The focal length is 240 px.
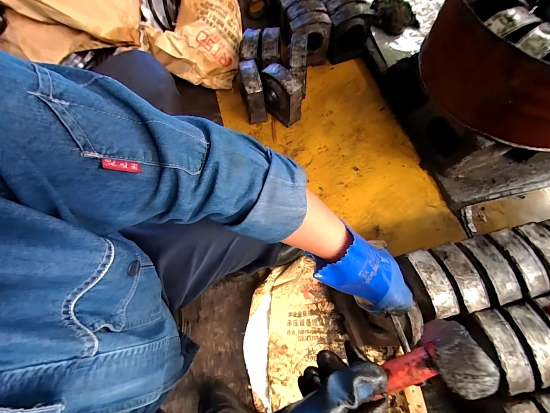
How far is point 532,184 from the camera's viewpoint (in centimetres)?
76.3

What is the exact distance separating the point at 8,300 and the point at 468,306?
2.428ft

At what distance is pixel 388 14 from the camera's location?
3.163 feet

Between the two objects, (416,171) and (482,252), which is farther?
(416,171)

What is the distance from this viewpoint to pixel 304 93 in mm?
1024

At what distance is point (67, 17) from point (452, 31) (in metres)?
1.28

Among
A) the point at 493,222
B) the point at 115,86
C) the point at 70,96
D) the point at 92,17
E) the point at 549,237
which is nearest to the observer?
the point at 70,96

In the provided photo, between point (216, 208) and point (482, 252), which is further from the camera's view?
point (482, 252)

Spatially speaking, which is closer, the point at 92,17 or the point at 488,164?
the point at 488,164

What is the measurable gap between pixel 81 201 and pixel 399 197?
0.86 m

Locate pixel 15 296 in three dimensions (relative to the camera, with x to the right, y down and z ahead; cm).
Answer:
(-18.0, 6.2, 16.5)

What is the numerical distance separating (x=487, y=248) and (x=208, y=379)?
0.79 meters

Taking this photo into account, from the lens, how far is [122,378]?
22.2 centimetres

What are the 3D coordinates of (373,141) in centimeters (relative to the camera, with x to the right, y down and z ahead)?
(37.5, -24.6, 90.6)

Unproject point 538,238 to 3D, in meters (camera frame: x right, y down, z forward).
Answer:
(0.625, 0.076, 0.567)

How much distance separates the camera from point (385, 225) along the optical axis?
0.79m

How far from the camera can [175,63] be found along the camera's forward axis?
107.0cm

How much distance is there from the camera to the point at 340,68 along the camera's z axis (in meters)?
1.07

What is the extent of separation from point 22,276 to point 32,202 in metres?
0.05

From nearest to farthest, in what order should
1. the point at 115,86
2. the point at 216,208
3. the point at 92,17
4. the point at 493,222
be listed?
the point at 115,86
the point at 216,208
the point at 493,222
the point at 92,17

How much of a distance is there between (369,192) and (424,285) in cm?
37.3

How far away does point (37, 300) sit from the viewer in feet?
0.59

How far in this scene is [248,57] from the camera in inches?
38.10
